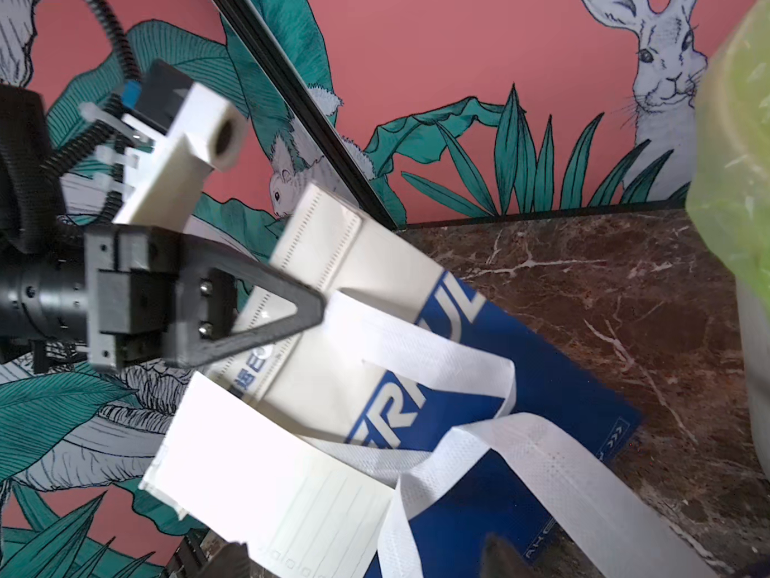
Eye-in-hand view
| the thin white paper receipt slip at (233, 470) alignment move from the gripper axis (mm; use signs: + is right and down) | [-74, 71] |
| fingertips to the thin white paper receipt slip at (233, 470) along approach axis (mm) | 97 |
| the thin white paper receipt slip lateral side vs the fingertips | left |
